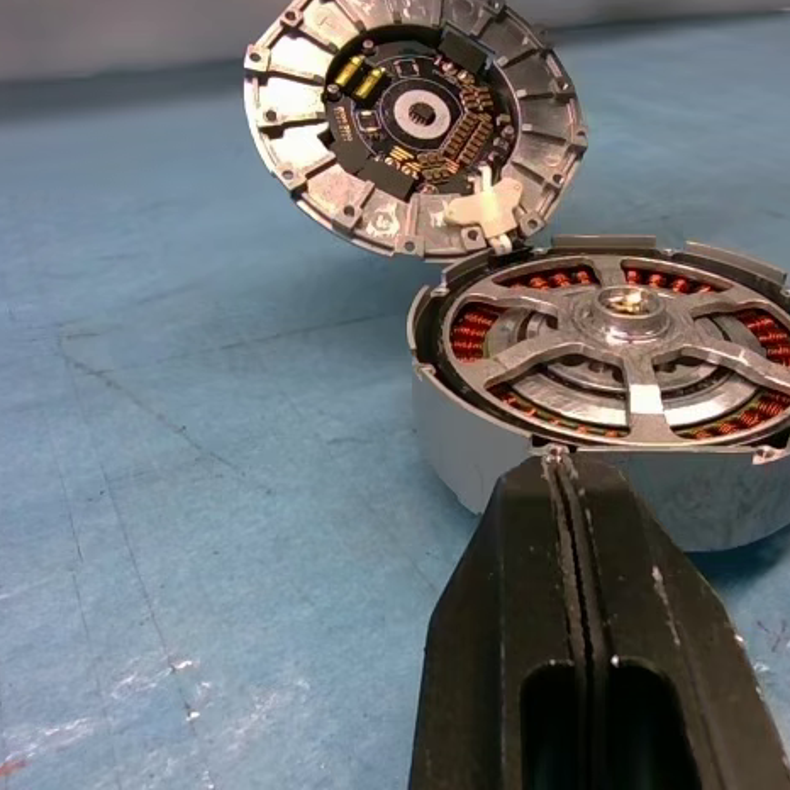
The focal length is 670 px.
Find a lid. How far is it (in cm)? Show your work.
Pixel: (416, 119)
Opposite edges: (250, 118), (582, 118)
Span in the image = 582 - 250 = 332 px
Real span: about 8.8 cm
Depth = focal length * real span / span in the image = 670 * 8.8 / 332 = 17.8 cm
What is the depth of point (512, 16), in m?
0.184
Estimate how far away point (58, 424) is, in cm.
16.3
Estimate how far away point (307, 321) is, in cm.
21.1
